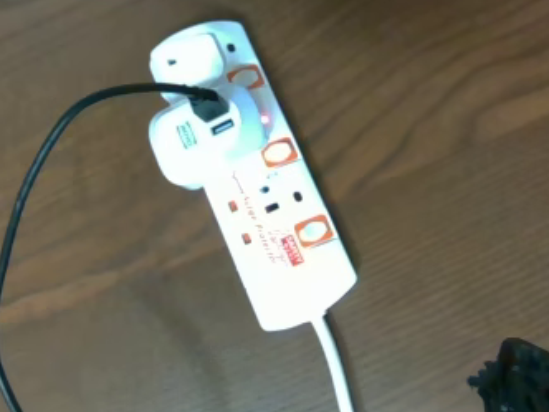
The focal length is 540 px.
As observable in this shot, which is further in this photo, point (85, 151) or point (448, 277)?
point (85, 151)

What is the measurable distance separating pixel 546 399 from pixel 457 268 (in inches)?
11.20

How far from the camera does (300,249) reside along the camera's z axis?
34.0 cm

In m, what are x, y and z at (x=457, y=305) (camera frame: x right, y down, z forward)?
(0.111, 0.062, 0.351)

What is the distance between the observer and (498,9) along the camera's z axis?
1.227 feet

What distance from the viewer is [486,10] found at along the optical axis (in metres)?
0.374

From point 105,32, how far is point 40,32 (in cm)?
5.6

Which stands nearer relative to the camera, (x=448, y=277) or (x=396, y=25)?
(x=448, y=277)

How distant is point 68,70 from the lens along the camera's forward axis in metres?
0.399

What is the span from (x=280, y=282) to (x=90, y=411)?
0.549 feet

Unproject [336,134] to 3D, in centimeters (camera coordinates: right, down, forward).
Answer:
(4.0, -4.8, 37.4)

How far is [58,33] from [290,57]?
0.602 feet

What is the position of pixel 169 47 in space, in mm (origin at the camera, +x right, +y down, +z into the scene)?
(-72, -108, 359)

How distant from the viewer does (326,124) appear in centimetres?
37.5

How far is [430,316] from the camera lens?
1.154 feet

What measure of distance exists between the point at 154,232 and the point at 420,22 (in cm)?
23.2

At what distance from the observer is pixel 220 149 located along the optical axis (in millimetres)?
320

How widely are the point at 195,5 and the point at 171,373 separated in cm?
26.5

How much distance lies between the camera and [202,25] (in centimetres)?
35.9

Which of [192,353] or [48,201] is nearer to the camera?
[192,353]

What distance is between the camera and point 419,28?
377 mm
